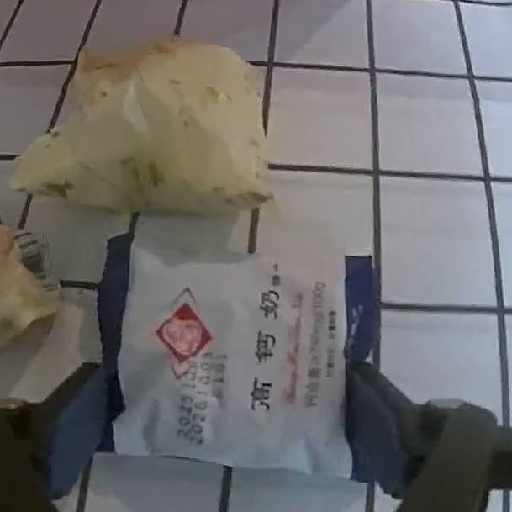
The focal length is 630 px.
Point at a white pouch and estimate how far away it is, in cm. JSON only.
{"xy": [231, 361], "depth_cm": 13.5}
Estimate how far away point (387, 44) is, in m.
0.230
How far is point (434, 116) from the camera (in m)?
0.211
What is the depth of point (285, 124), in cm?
21.3
